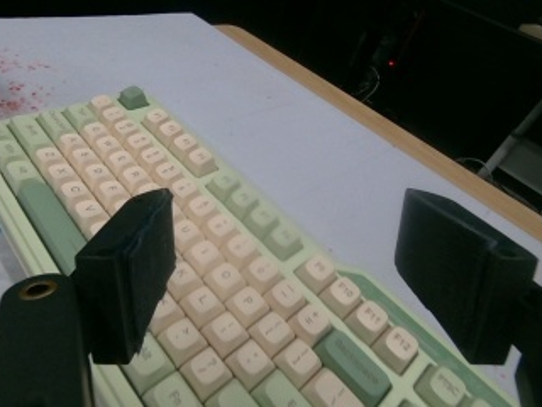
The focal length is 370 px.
> Estimate the camera's range to pixel 61,226. Give it in cm.
about 20 cm
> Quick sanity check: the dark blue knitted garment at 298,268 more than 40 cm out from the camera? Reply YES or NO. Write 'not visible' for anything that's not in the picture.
not visible
> Locate any keys with one point. Write 'not visible' for anything that's not in the picture.
237,255
> What's the distance from my viewpoint to pixel 365,263, in cm?
about 28 cm
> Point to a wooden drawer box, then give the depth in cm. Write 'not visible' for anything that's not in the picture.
not visible
